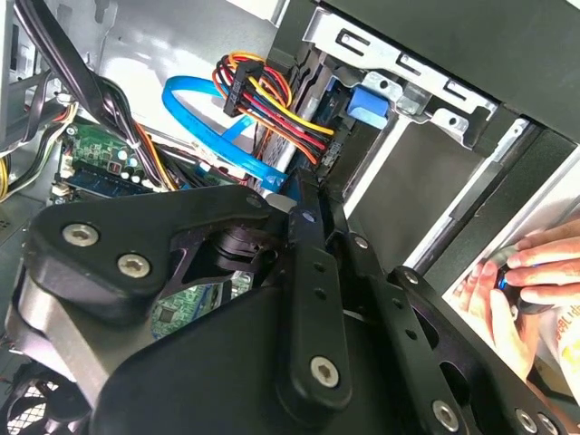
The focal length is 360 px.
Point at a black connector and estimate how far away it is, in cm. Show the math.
Position in the image: (250, 68)
Opposite edges: (227, 114), (254, 61)
Size in the image = sqrt((254 - 227)**2 + (114 - 61)**2) = 59 px
Physical size ~ 2.6 cm
Depth = focal length * physical size / size in the image = 360 * 2.6 / 59 = 15.9 cm
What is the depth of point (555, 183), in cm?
36.2
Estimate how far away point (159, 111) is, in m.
0.30
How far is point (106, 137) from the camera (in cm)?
29.5
